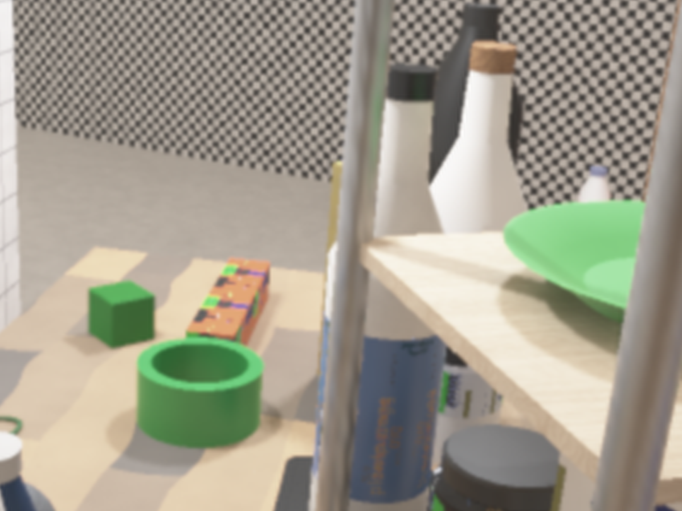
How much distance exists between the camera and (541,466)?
0.588 m

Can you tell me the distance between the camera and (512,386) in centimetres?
42.9

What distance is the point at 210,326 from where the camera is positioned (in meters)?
0.939

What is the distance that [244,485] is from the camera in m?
0.774
